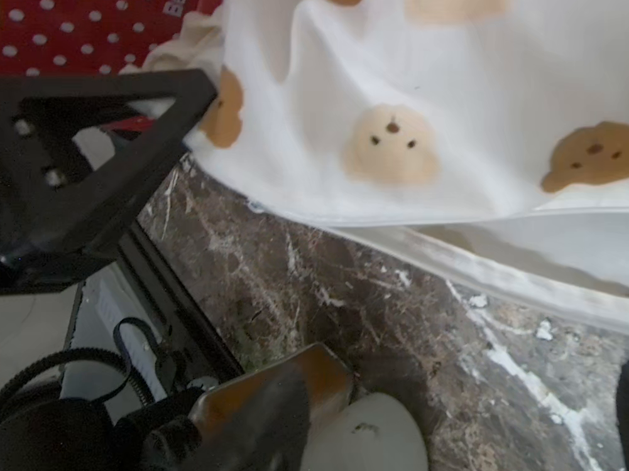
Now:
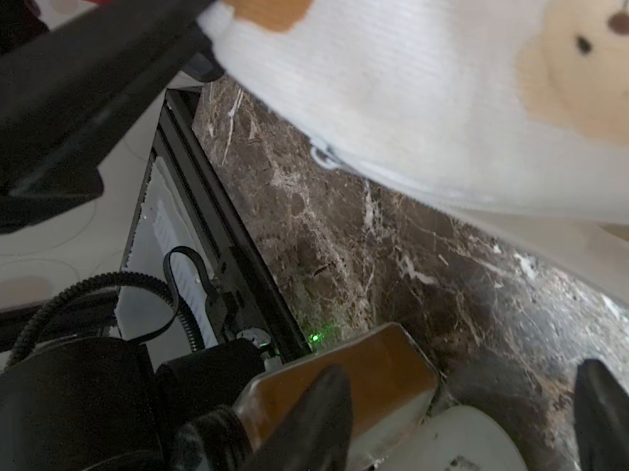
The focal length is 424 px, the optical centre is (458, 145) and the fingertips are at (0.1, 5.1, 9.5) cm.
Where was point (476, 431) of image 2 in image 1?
[378, 406]
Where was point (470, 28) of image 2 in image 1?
[315, 141]
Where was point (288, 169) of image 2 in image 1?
[223, 234]
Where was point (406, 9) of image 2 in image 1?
[285, 135]
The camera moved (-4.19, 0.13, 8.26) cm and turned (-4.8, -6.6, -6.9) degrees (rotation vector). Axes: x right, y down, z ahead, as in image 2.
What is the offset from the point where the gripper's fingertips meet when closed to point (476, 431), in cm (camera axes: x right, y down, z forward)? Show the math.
In image 1: (378, 406)
Lens distortion: small
Without the rotation = (378, 406) rotated by (4.8, 6.6, 6.9) degrees = (403, 347)
Parallax in y = 347 − 431 = -84 px
Pixels from centre = 347 − 145 = 202 px
Depth = (focal length × move down − pixels from centre × move ahead) ÷ parallax = (424 × 0.13 − 202 × 8.26) ÷ (-84) = (55.12 − 1668.52) ÷ (-84) = -1613.4 ÷ (-84) = 19.2 cm
Right of the camera ≈ 0.8 cm
Down from the camera ≈ 12.1 cm
Offset = (right, down, depth) − fingertips = (0.8, 12.1, 19.2) − (0.1, 5.1, 9.5) = (0.7, 7.0, 9.7) cm
Would the fingertips close on that exact spot? no
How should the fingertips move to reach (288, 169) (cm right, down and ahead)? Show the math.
In image 1: (223, 234)
Lens distortion: small
Without the rotation = (223, 234) rotated by (4.8, 6.6, 6.9) degrees = (279, 170)
Parallax in x = 279 − 288 = -9 px, too small to triangulate
Depth by eye ≈ 31.2 cm
Right of the camera = (x − centre x) × depth ÷ focal length = (288 − 458) × 31.2 ÷ 424 = -12.5 cm
Down from the camera = (y − centre y) × depth ÷ focal length = (169 − 145) × 31.2 ÷ 424 = 1.8 cm
Offset = (right, down, depth) − fingertips = (-12.5, 1.8, 31.2) − (0.1, 5.1, 9.5) = (-12.6, -3.3, 21.7) cm
Would the fingertips close on that exact spot? no
